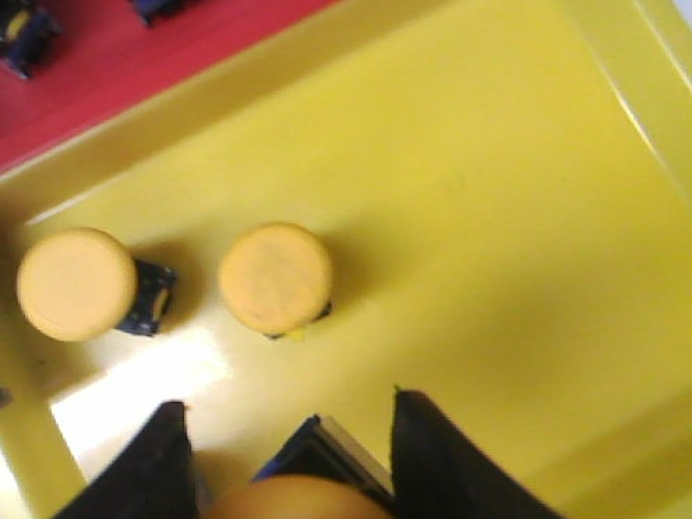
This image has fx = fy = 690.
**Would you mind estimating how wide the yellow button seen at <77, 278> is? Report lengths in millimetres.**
Around 39 mm.

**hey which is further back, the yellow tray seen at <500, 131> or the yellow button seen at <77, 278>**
The yellow tray.

